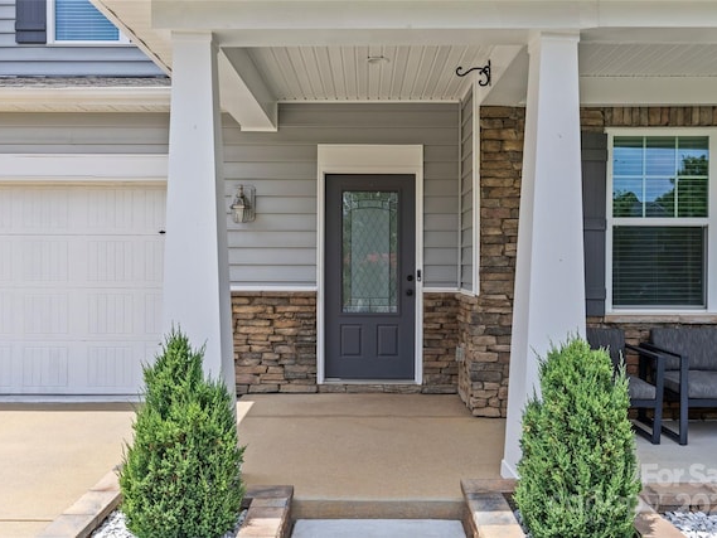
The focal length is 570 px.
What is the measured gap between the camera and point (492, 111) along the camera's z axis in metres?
4.56

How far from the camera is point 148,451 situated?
8.11ft

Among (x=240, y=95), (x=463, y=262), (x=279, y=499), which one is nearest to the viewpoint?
(x=279, y=499)

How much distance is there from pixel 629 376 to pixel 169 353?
341cm

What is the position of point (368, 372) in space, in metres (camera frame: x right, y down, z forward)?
(0.10, 0.99, 5.44)

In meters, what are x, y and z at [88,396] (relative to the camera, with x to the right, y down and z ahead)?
(-2.51, 1.19, 5.36)

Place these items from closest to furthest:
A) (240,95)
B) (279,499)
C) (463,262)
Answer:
(279,499) < (240,95) < (463,262)

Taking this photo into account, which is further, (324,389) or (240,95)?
(324,389)

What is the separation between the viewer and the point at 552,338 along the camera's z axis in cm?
295

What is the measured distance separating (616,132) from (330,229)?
8.58 feet

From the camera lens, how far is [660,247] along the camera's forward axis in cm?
466

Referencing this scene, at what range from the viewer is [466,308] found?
487 cm

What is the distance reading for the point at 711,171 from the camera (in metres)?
4.61

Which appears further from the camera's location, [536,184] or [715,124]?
[715,124]

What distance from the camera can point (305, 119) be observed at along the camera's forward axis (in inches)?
211

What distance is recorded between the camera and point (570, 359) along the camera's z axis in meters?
2.52

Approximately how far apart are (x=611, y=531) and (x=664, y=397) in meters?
2.29

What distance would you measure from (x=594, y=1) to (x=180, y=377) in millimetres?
2789

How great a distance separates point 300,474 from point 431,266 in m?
2.59

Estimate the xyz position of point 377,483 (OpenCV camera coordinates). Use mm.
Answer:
(106, 1199, 3194)

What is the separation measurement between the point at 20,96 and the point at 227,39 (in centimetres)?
296

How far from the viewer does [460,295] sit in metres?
5.21
